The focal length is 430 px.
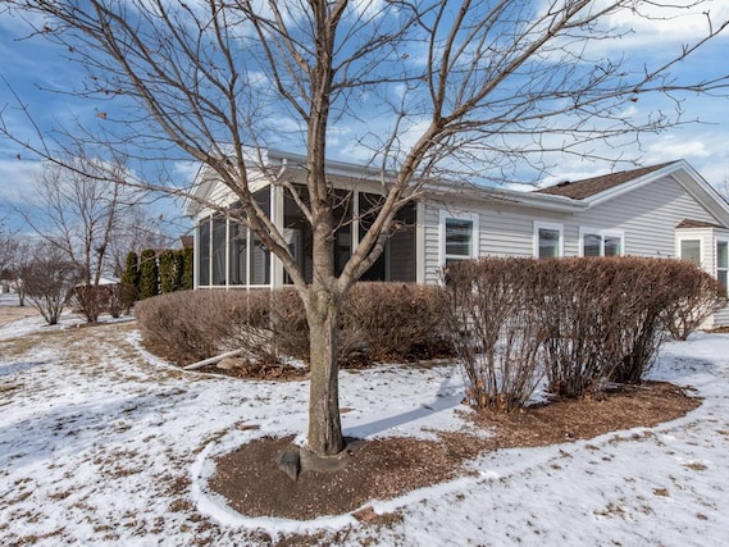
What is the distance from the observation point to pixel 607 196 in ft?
34.6

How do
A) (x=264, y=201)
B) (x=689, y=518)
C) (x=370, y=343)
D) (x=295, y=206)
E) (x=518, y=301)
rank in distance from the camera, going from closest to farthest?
(x=689, y=518) < (x=518, y=301) < (x=370, y=343) < (x=264, y=201) < (x=295, y=206)

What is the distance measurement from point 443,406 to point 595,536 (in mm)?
1918

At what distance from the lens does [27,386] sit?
523 centimetres

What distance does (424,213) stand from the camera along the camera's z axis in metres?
8.25

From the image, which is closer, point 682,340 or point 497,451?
point 497,451

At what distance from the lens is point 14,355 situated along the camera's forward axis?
7423mm

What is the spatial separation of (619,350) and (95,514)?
177 inches

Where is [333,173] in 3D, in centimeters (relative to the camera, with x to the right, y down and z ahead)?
(-50, -161, 695)

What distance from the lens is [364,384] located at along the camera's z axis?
4860 mm

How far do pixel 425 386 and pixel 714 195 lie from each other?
12.8 meters

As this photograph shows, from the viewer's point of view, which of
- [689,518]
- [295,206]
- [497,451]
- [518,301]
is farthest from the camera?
[295,206]

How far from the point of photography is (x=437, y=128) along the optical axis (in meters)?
2.53

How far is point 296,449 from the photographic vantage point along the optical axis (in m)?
2.94

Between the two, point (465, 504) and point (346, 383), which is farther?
point (346, 383)

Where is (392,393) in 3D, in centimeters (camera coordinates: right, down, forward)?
(29, 125, 451)

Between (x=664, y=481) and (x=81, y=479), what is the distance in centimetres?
376

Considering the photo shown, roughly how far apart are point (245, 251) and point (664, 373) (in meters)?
7.12

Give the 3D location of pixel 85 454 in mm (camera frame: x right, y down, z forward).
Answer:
(-2083, 1346, 3194)

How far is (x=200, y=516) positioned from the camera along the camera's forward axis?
233cm

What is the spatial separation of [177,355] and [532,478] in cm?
527

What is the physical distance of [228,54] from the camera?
256 cm

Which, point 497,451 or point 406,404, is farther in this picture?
point 406,404
